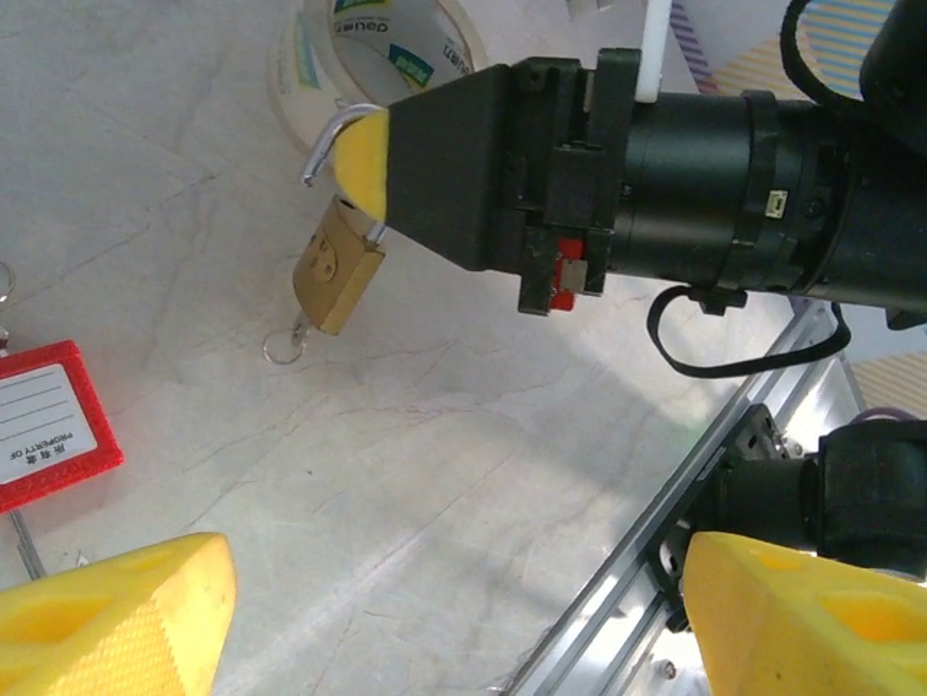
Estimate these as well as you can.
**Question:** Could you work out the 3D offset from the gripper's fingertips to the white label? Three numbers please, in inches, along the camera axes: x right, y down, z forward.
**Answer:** (-5.1, -0.5, 3.3)

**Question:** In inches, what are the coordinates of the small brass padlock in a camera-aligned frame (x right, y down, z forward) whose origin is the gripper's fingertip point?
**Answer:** (-1.8, -2.6, 4.7)

